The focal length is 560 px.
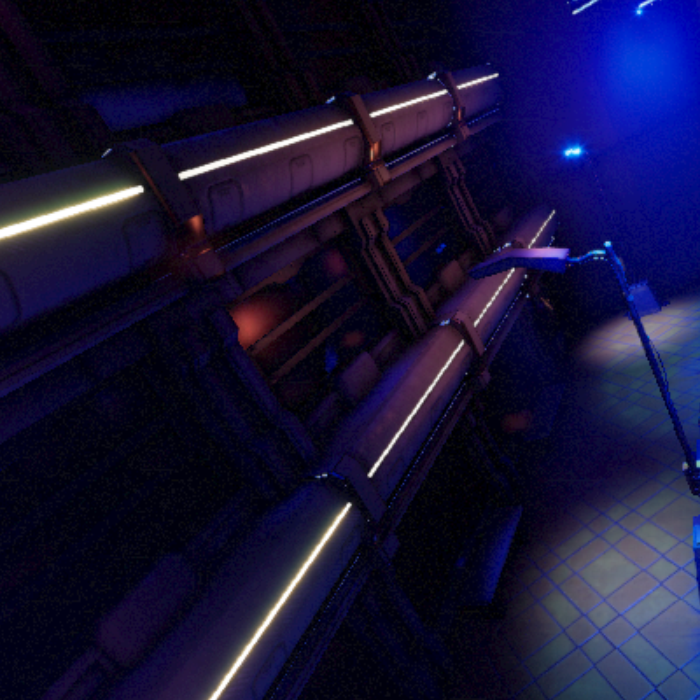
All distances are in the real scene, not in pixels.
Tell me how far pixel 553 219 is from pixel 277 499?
47.9 feet

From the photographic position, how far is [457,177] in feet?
49.2

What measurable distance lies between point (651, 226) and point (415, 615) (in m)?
14.9

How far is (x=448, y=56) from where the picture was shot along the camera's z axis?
710 inches

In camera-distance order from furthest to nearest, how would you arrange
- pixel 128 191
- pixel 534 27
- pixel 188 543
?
pixel 534 27
pixel 188 543
pixel 128 191

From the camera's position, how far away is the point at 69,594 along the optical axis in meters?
6.24

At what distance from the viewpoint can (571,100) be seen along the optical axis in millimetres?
17188

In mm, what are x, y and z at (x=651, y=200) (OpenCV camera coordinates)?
(9948, -4909, 17459)

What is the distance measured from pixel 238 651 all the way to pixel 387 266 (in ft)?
25.8

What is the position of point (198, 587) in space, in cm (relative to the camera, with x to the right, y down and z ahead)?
(-176, 284, 685)

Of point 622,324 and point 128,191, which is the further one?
point 622,324

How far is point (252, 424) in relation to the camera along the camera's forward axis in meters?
8.16

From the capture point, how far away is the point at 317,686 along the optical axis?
8.10 meters

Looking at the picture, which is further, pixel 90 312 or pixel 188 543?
pixel 188 543

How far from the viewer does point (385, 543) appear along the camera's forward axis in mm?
8182

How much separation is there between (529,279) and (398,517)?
916 centimetres

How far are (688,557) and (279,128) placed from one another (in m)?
9.72

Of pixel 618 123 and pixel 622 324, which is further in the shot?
pixel 622 324

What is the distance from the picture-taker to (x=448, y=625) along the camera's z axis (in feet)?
33.8

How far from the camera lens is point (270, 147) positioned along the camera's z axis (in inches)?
340

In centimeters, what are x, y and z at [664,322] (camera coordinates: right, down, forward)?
(995, -85, 1658)

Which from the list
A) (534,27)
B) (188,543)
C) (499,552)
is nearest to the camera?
(188,543)

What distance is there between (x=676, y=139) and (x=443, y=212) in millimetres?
8869
